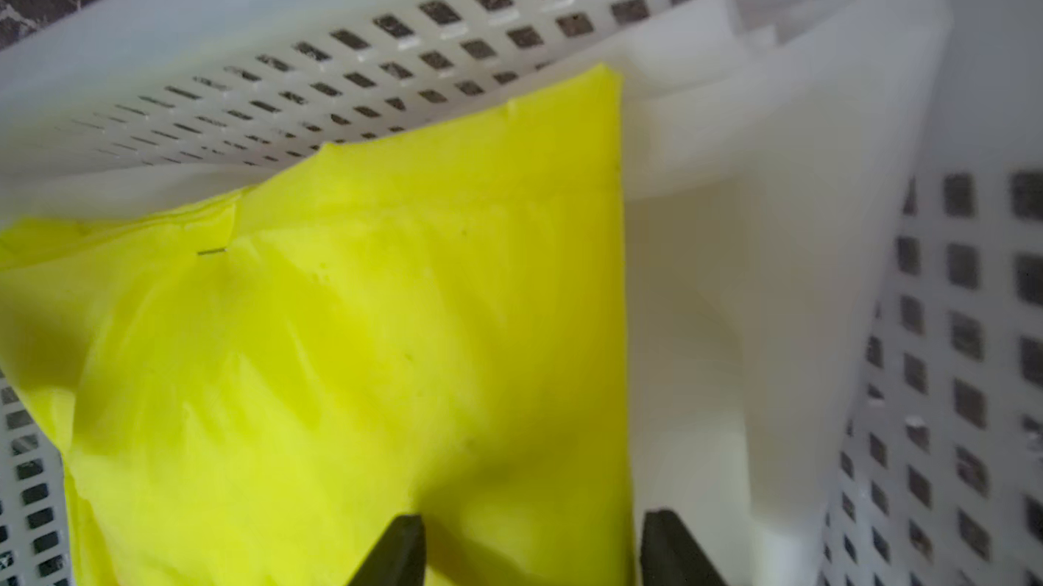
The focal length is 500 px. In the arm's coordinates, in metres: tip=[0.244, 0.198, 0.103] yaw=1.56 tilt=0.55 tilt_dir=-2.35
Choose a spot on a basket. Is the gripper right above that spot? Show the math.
Basket: pixel (156, 66)
Spot straight below the gripper: (528, 544)
Offset right in the image ≈ -0.079 m
Offset up in the image ≈ 0.086 m
Image right, in the arm's axes = (cos(yaw), sin(yaw)) = (cos(1.56), sin(1.56)) = (0.011, 1.000)
Image up, in the arm's axes = (-sin(yaw), cos(yaw)) = (-1.000, 0.011)
Move = offset right × image right + offset up × image up = -0.079 × (0.011, 1.000) + 0.086 × (-1.000, 0.011) = (-0.087, -0.078) m
New position = tip + move = (0.244, 0.198) + (-0.087, -0.078) = (0.157, 0.120) m
Length of the move = √((-0.087)² + (-0.078)²) = 0.117 m
Lined up (within 0.02 m)? 0.117 ≥ 0.02, so no
